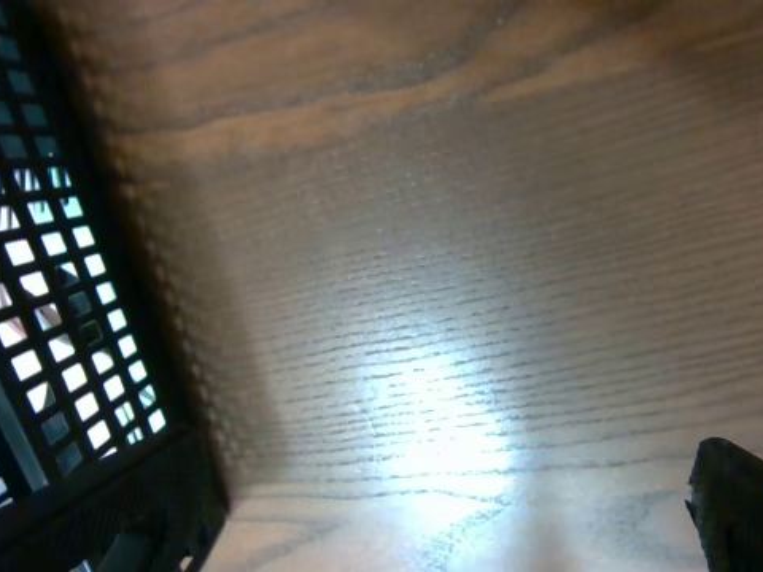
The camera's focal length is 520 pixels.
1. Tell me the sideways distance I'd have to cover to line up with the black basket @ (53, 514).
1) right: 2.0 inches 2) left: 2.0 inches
2
